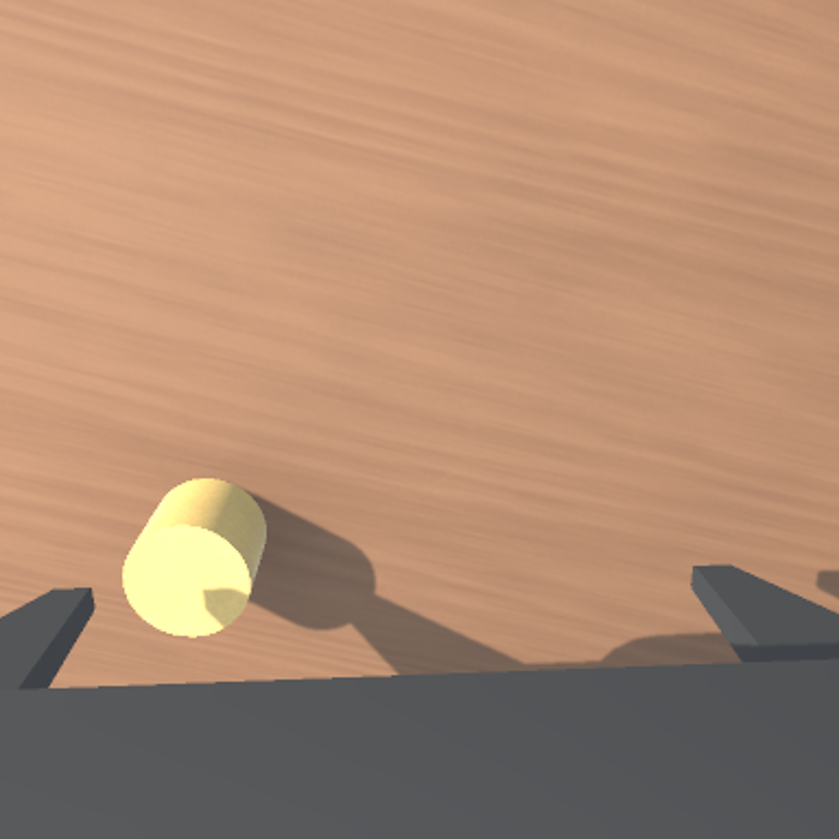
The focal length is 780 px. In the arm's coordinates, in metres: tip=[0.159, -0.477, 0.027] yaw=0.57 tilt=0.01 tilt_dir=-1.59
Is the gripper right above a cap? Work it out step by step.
Cap: at (197, 558)
Where the gripper would land: (391, 488)
Gap right in the image ≈ -0.034 m
Gap up in the image ≈ -0.002 m
Image right, in the arm's axes = (cos(yaw), sin(yaw)) = (cos(0.57), sin(0.57)) = (0.842, 0.540)
Image up, in the arm's axes = (-sin(yaw), cos(yaw)) = (-0.540, 0.842)
Move = gap right * image right + gap up * image up = -0.034 * (0.842, 0.540) + (-0.002) * (-0.540, 0.842) = (-0.028, -0.020) m
Goal = tip + move = (0.159, -0.477) + (-0.028, -0.020) = (0.131, -0.497) m
Length of the move = sqrt((-0.028)^2 + (-0.020)^2) = 0.034 m
Lined up (within 0.02 m)? 0.034 >= 0.02, so no
